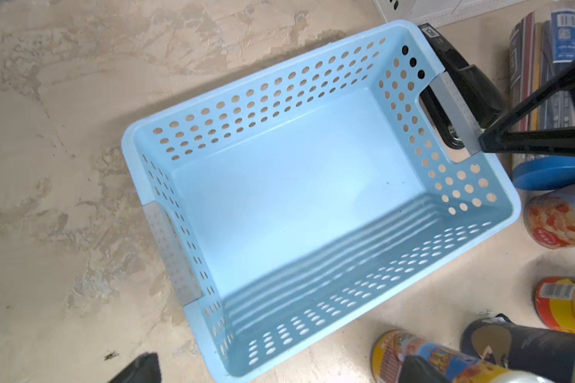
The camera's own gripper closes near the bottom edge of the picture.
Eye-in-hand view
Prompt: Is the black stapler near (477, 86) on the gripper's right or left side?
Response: right

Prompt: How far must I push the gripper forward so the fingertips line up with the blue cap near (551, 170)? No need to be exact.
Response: roughly 0.21 metres

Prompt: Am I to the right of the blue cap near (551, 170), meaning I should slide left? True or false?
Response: false

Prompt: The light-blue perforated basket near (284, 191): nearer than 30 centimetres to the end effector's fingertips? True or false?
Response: true

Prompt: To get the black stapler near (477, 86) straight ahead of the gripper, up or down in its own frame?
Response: up

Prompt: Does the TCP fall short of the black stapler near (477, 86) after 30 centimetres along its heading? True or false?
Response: false

